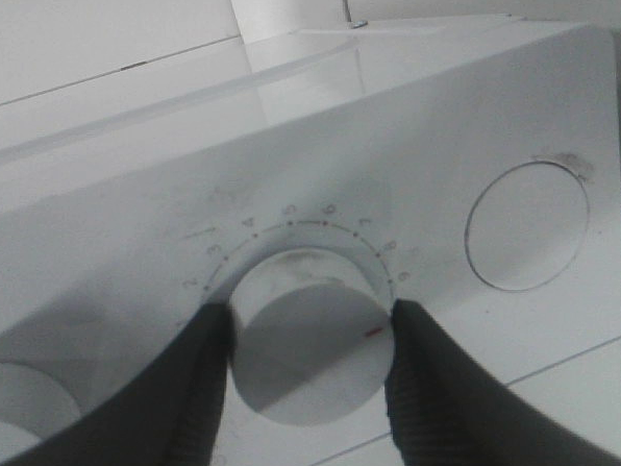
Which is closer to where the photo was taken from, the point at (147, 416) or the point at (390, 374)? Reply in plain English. Of the point at (390, 374) and the point at (147, 416), the one nearer the lens is the point at (147, 416).
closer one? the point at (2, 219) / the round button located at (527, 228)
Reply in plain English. In the depth comparison of the point at (2, 219) and the round button located at (527, 228), the closer one is the point at (2, 219).
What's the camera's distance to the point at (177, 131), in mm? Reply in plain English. The estimated depth of the point at (177, 131) from the camera is 132 mm.
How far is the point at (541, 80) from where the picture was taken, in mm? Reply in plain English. Relative to the camera, the point at (541, 80) sits at a depth of 122 mm.
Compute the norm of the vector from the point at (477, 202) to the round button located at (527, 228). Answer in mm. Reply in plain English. The point at (477, 202) and the round button located at (527, 228) are 17 mm apart.
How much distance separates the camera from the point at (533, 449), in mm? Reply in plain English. The distance from the camera to the point at (533, 449) comes out to 69 mm.
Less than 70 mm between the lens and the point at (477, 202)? No
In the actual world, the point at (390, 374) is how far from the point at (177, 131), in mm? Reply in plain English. The actual distance between the point at (390, 374) and the point at (177, 131) is close to 78 mm.
